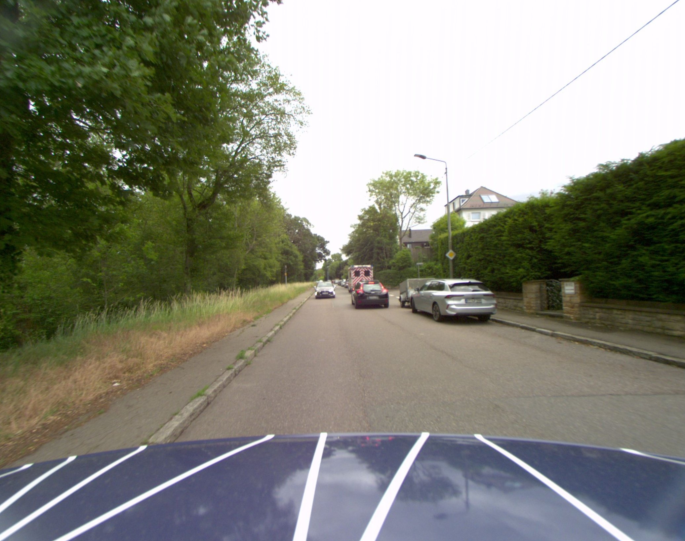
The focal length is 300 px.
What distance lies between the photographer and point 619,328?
7.54 metres

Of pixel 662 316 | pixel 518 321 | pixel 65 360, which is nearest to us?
pixel 65 360

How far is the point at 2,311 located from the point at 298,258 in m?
44.6

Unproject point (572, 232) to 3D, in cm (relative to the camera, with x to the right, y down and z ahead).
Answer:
(633, -103, 879)

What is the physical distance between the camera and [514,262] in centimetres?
1124

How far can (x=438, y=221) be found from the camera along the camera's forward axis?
3670 cm

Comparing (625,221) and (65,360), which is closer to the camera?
(65,360)

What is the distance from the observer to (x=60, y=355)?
5524 millimetres

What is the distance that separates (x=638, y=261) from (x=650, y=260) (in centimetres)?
30

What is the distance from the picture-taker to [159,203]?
561 centimetres

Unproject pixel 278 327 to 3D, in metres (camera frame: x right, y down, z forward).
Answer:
(-2.25, 1.97, 10.28)

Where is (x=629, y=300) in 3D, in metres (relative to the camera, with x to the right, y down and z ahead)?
(6.67, 0.73, 7.40)

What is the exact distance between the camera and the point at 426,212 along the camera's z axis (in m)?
38.6

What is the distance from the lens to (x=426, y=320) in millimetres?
11760

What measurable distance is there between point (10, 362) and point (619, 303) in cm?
1327

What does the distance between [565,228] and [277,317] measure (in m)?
10.7

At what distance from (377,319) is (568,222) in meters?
6.87

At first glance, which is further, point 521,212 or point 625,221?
point 521,212

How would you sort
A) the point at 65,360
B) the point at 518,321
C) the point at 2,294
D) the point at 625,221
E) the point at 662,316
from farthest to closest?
the point at 518,321, the point at 625,221, the point at 662,316, the point at 65,360, the point at 2,294

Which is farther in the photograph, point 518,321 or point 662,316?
point 518,321

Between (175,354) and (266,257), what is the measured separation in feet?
89.7

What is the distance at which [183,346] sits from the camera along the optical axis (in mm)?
6299

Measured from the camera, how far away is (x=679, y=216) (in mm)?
6418
